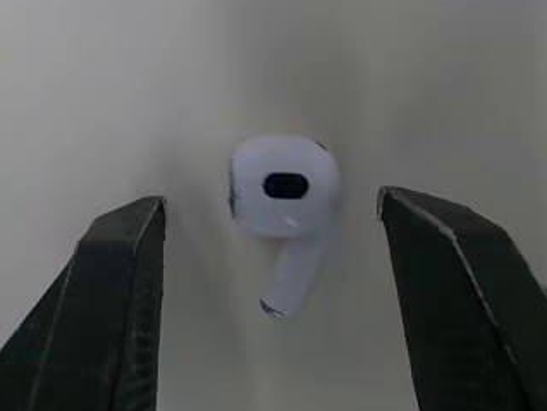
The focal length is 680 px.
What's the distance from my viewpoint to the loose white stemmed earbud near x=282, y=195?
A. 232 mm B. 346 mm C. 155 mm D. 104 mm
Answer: D
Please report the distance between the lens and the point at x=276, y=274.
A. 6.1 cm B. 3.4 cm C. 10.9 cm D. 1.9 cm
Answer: C
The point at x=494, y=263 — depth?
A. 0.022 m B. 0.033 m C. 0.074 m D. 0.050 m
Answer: C
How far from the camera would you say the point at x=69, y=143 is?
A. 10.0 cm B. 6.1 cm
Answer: A
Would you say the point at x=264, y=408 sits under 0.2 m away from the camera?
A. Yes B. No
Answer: A
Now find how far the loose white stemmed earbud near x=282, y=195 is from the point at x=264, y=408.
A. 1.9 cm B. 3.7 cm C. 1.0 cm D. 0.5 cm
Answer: B
